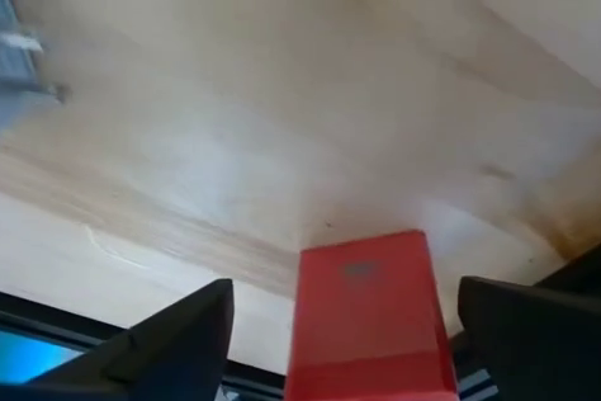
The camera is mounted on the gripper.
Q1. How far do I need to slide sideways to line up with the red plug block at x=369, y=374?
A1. Right by 5 mm

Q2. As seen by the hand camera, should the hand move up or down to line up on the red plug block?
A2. Down

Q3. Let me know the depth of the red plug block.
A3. ~109 mm

